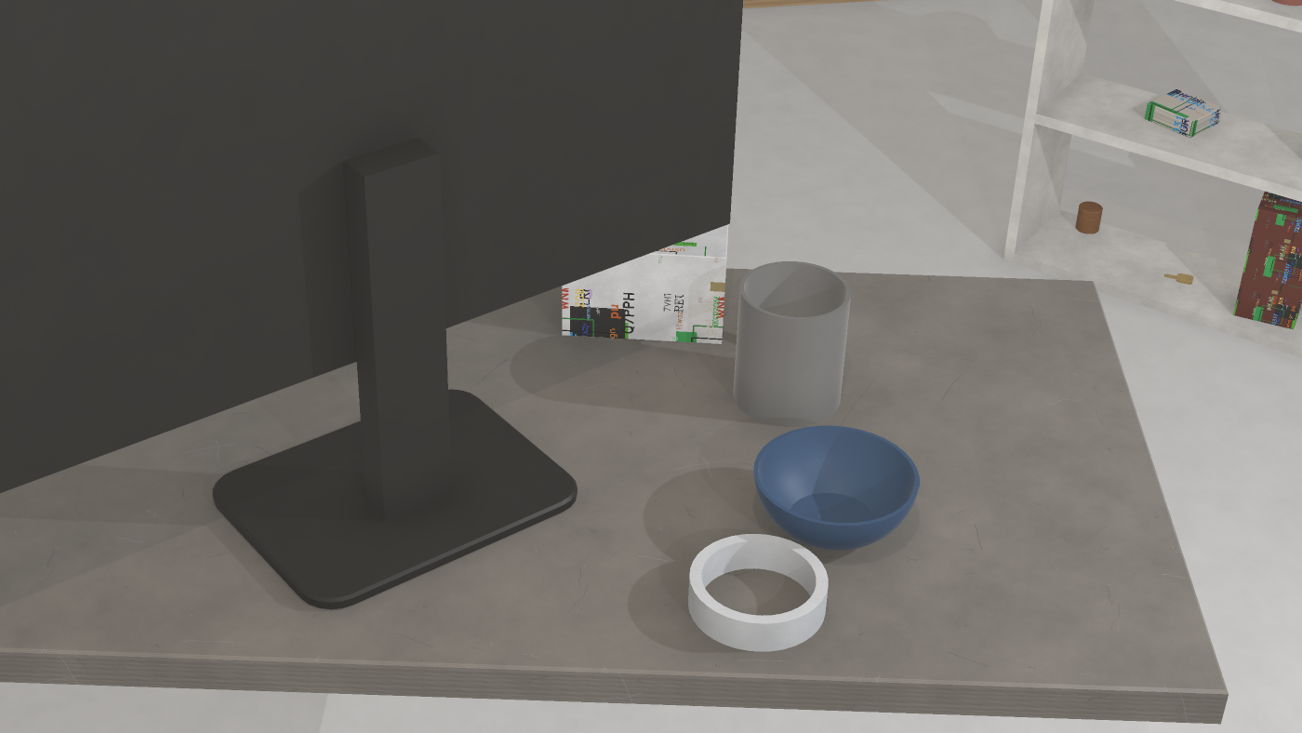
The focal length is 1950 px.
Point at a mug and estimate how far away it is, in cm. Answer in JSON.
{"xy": [789, 350], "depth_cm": 143.8}
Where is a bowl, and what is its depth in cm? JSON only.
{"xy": [835, 486], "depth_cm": 140.3}
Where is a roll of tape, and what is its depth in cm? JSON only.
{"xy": [758, 626], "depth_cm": 125.5}
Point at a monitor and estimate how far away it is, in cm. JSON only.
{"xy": [333, 236], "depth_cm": 124.2}
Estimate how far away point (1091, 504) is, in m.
1.407
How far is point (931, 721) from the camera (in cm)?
216.7
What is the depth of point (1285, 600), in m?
2.357
